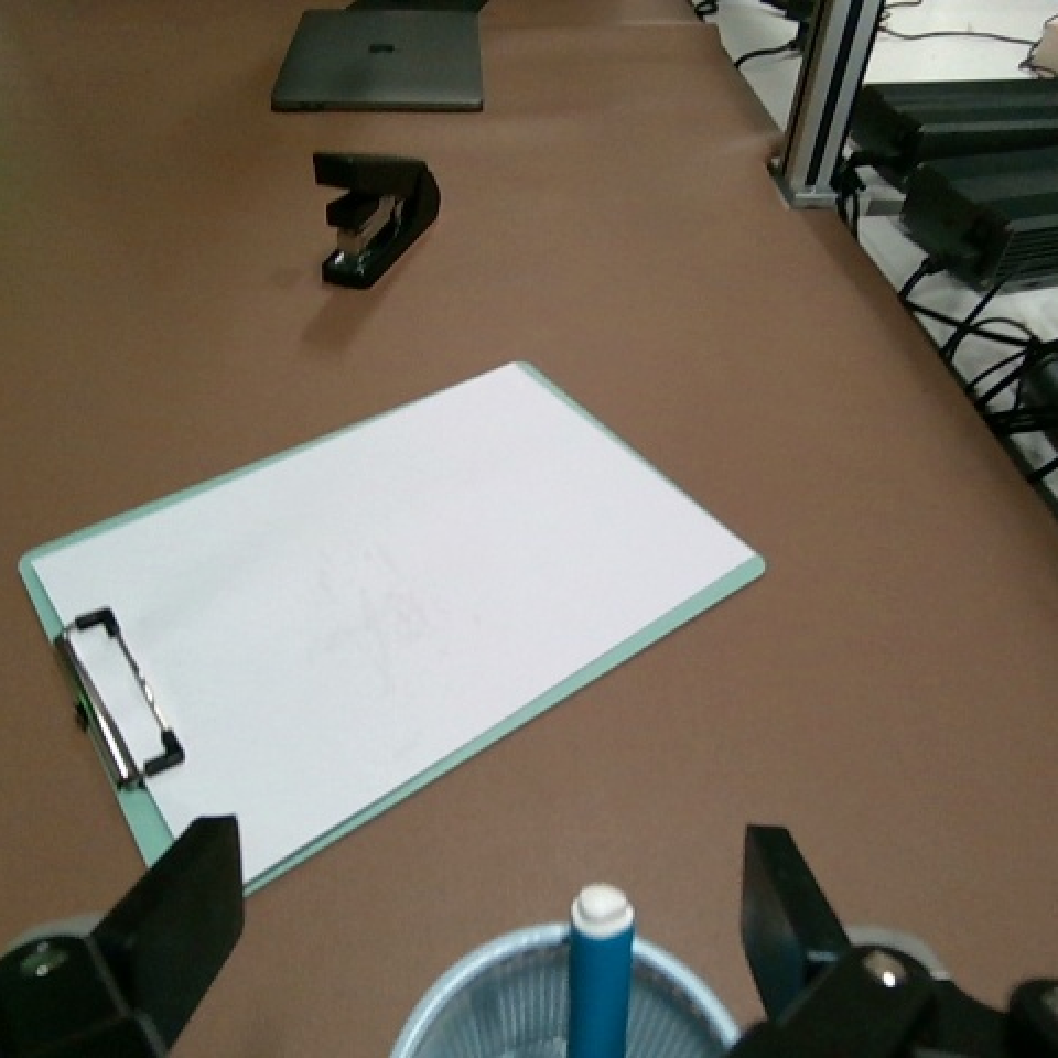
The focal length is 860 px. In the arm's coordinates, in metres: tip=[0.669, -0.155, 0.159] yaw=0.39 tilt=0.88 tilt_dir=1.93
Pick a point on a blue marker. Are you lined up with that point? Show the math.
Blue marker: at (602, 913)
Going straight down, the gripper lands at: (504, 960)
Gap right in the image ≈ 0.023 m
Gap up in the image ≈ 0.001 m
Image right, in the arm's axes = (cos(yaw), sin(yaw)) = (cos(0.39), sin(0.39)) = (0.925, 0.380)
Image up, in the arm's axes = (-sin(yaw), cos(yaw)) = (-0.380, 0.925)
Move = gap right · image right + gap up · image up = 0.023 · (0.925, 0.380) + 0.001 · (-0.380, 0.925) = (0.021, 0.010) m
Goal = tip + move = (0.669, -0.155) + (0.021, 0.010) = (0.690, -0.145) m
Distance to move = √(0.021² + 0.010²) = 0.023 m
Lined up (within 0.02 m)? 0.023 ≥ 0.02, so no
